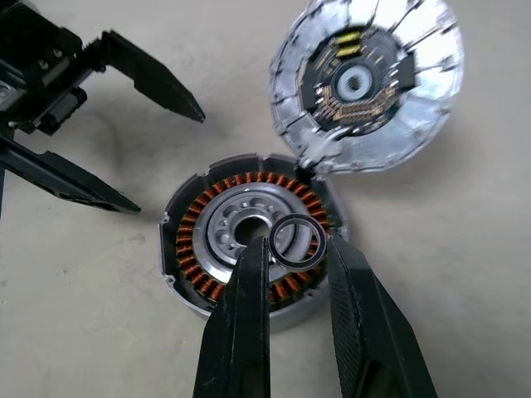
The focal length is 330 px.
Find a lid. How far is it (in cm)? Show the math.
Position in the image: (367, 72)
Opposite edges: (270, 86), (460, 86)
Apparent size = 460 - 270 = 190 px
Real size ≈ 8.7 cm
Depth = focal length * real size / apparent size = 330 * 8.7 / 190 = 15.1 cm
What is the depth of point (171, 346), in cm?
14.8
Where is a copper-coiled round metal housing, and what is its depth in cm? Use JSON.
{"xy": [227, 206], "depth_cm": 16.1}
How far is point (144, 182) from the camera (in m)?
0.203
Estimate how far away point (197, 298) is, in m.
0.139
